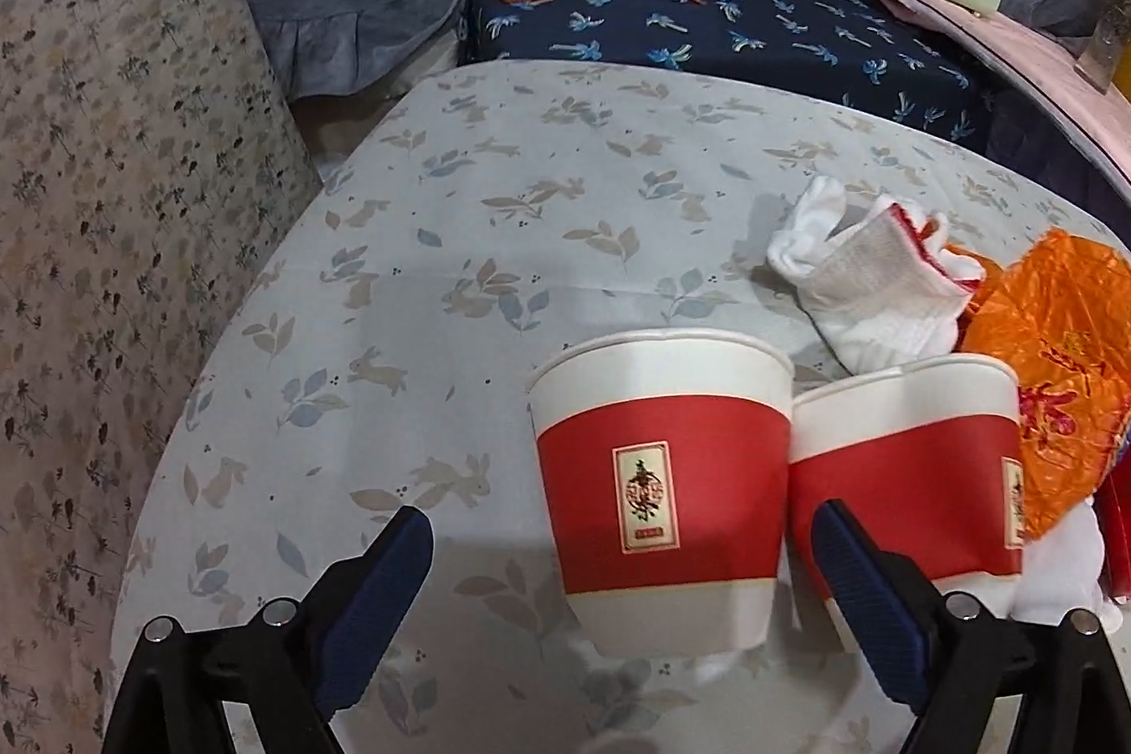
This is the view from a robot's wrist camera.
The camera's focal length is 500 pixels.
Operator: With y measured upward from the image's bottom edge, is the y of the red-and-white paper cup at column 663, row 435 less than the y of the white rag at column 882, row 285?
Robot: yes
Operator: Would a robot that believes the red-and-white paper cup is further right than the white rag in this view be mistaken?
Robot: yes
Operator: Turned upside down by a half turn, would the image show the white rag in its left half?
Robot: yes
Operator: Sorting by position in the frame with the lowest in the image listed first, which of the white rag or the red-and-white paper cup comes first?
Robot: the red-and-white paper cup
